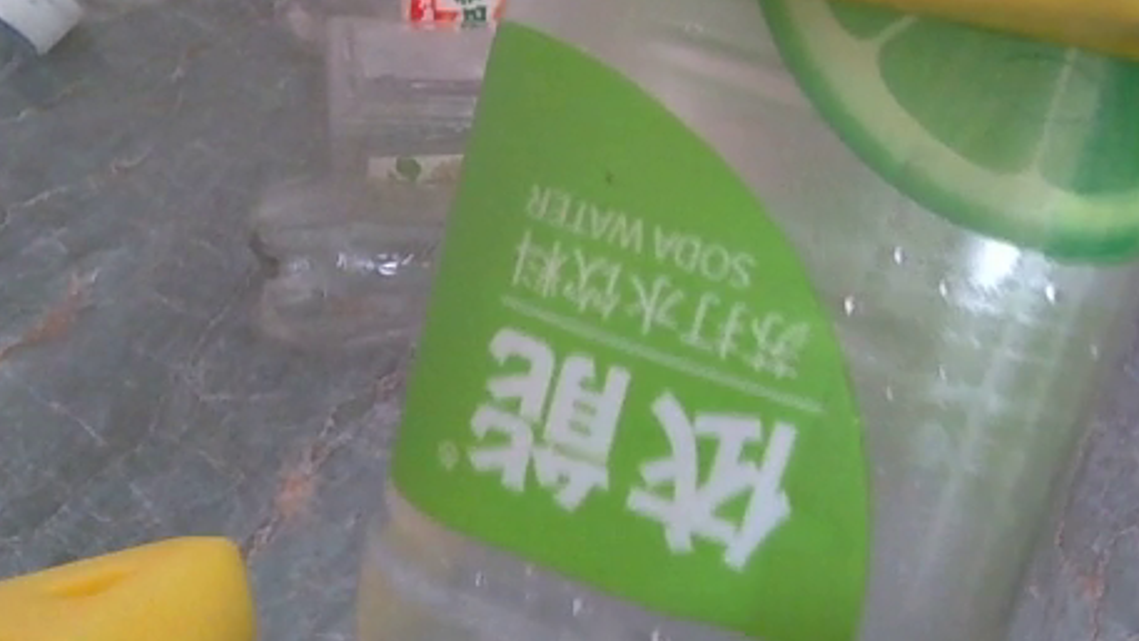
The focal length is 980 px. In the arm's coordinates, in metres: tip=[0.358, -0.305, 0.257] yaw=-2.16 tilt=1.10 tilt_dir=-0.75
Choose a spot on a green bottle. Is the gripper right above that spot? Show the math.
Green bottle: at (674, 422)
Spot straight below the gripper: (725, 562)
Gap right in the picture ~ -0.012 m
Gap up in the picture ~ 0.002 m
Picture right, in the arm's axes = (cos(yaw), sin(yaw)) = (cos(-2.16), sin(-2.16)) = (-0.556, -0.831)
Picture up, in the arm's axes = (-sin(yaw), cos(yaw)) = (0.831, -0.556)
Move = gap right * picture right + gap up * picture up = -0.012 * (-0.556, -0.831) + 0.002 * (0.831, -0.556) = (0.008, 0.009) m
New position = tip + move = (0.358, -0.305) + (0.008, 0.009) = (0.366, -0.296) m
Distance to move = sqrt(0.008**2 + 0.009**2) = 0.012 m
Lined up (within 0.02 m)? 0.012 < 0.02, so yes
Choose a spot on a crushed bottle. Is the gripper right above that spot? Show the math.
Crushed bottle: at (400, 101)
Spot straight below the gripper: (725, 562)
Gap right in the picture ~ -0.062 m
Gap up in the picture ~ 0.202 m
Picture right, in the arm's axes = (cos(yaw), sin(yaw)) = (cos(-2.16), sin(-2.16)) = (-0.556, -0.831)
Picture up, in the arm's axes = (-sin(yaw), cos(yaw)) = (0.831, -0.556)
Move = gap right * picture right + gap up * picture up = -0.062 * (-0.556, -0.831) + 0.202 * (0.831, -0.556) = (0.202, -0.061) m
New position = tip + move = (0.358, -0.305) + (0.202, -0.061) = (0.560, -0.366) m
Distance to move = sqrt(0.202**2 + (-0.061)**2) = 0.211 m
Lined up (within 0.02 m)? 0.211 >= 0.02, so no
